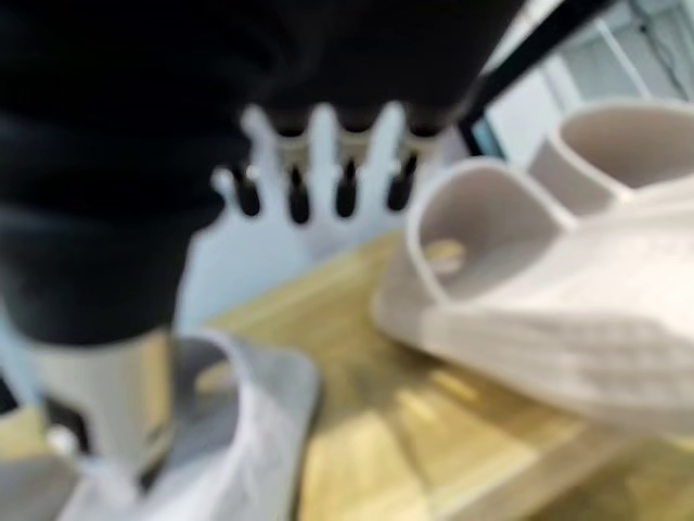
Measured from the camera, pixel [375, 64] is 7.4 cm away.
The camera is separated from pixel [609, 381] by 11.1 cm.
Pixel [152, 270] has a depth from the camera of 6.6 cm.
